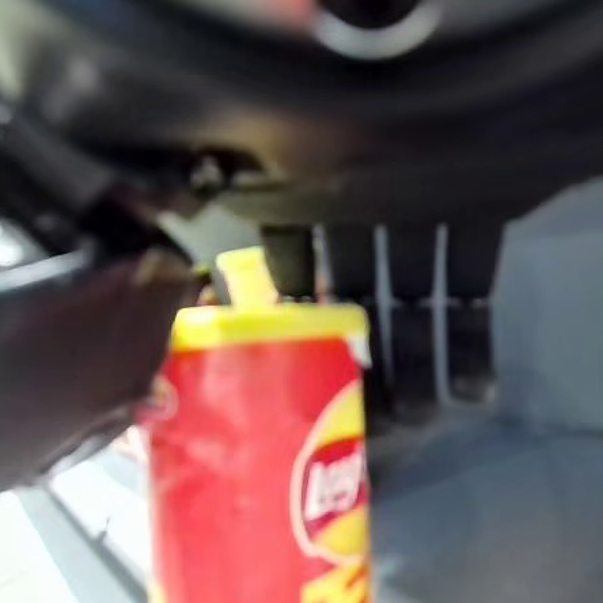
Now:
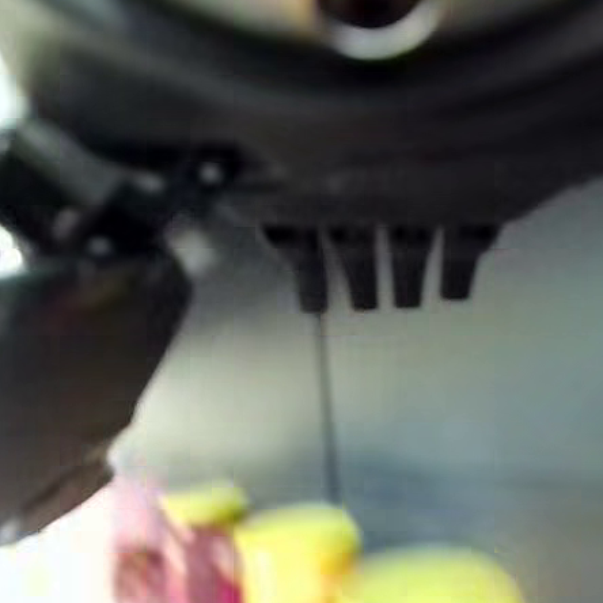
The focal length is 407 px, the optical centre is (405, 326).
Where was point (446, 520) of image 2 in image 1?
hidden
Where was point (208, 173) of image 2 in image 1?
on the gripper
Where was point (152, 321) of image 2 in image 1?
on the gripper
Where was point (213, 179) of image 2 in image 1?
on the gripper
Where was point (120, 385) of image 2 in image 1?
on the gripper
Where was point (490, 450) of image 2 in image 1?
hidden
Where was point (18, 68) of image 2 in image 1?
on the gripper
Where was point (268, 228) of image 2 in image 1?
on the gripper
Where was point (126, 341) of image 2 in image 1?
on the gripper
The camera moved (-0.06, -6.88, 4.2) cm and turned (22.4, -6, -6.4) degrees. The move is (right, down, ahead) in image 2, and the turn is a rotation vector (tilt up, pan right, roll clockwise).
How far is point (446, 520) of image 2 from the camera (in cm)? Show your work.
Match in image 1: hidden, so can't triangulate
Estimated depth ≈ 35.7 cm
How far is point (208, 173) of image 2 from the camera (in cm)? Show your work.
Match in image 1: it moves with the camera, so can't triangulate
Estimated depth ≈ 6.0 cm
